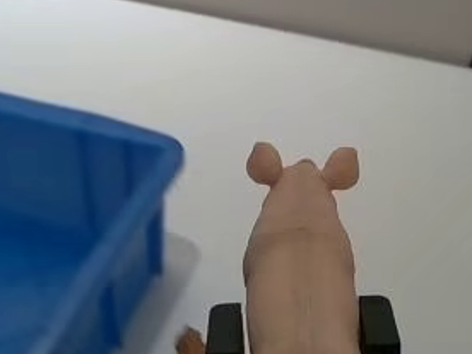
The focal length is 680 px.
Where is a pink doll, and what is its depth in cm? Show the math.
Position in the image: (300, 255)
Edges: (247, 303), (356, 303)
Apparent span = 356 - 247 = 109 px
Real span ~ 2.6 cm
Distance from the camera = focal length * real span / apparent span = 680 * 2.6 / 109 = 16.2 cm
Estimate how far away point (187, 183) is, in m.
0.402
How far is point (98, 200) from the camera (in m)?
0.342
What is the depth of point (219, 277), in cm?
34.9
